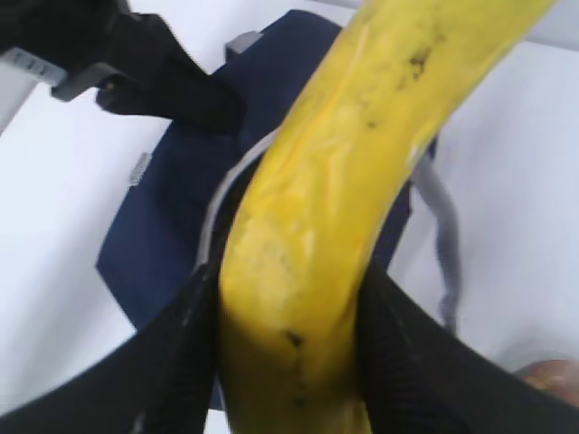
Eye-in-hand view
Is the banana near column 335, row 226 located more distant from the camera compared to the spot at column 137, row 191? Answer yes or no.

No

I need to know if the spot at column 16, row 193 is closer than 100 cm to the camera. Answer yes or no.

Yes

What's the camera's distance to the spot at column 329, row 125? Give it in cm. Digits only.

9.8

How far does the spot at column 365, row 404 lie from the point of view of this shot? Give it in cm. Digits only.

10.7

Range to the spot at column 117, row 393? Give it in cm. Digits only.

6.5

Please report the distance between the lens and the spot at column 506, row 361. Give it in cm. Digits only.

35.6

